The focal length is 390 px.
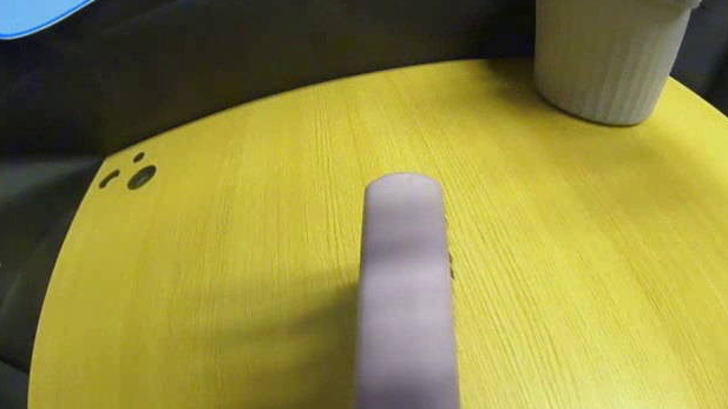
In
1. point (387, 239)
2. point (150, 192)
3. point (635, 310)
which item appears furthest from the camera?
point (150, 192)

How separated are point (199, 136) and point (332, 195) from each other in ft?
1.002

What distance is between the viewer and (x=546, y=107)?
0.466 meters

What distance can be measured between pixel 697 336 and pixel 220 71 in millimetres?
689

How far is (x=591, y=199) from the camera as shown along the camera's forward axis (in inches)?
13.10

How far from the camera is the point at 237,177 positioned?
0.450m

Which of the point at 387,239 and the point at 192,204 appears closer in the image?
the point at 387,239

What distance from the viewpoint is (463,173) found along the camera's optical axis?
385 mm

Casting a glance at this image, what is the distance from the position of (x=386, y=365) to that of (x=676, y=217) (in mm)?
378

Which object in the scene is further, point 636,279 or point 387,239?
point 636,279

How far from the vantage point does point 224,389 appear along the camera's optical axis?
9.89 inches

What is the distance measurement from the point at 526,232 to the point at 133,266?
1.381 feet

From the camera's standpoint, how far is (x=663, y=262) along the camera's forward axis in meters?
0.264

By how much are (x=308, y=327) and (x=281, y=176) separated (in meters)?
0.217

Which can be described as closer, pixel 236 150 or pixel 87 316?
pixel 87 316

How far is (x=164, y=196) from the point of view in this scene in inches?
18.09

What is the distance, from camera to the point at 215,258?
0.357 meters

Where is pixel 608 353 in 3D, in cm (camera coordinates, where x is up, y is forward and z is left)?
(-11.9, 21.8, -18.3)

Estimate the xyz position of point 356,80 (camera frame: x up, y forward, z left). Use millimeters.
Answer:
(230, 586, 15)

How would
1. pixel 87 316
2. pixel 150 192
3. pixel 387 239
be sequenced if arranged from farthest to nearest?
1. pixel 150 192
2. pixel 87 316
3. pixel 387 239

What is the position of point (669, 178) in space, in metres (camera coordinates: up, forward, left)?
(0.058, 0.340, -0.354)

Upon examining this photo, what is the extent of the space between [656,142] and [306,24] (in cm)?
51.0

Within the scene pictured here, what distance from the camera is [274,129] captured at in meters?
0.517
